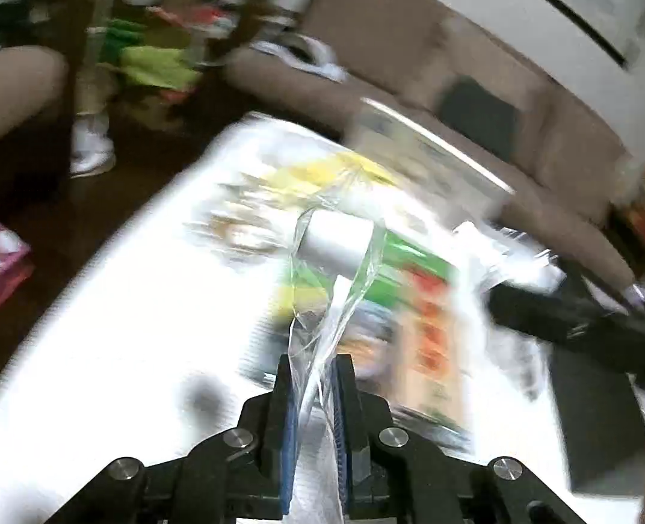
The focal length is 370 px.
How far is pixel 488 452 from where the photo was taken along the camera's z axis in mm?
299

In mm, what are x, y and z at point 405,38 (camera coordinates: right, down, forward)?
(356, -946, 1345)

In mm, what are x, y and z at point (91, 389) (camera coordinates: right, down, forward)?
(-156, 86, 206)

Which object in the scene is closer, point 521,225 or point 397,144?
point 397,144

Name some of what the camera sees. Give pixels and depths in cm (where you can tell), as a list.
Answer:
- clear plastic bag [322,339]
- white ribbed tabletop [94,364]: 22.0 cm

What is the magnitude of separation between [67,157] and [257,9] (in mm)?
730

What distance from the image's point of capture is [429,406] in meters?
0.305

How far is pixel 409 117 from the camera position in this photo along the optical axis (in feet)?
4.000

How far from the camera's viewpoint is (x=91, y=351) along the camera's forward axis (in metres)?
0.225

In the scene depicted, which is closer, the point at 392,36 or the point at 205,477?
the point at 205,477

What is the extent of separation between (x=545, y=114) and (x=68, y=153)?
1862mm

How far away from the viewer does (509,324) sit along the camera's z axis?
12.4 cm

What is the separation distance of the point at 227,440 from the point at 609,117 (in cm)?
237.6

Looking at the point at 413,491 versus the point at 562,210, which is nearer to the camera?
the point at 413,491

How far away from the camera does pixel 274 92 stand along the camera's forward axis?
102.7 centimetres

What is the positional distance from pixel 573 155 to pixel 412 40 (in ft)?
3.023

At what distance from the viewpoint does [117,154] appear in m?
1.062

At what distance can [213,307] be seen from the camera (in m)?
0.302
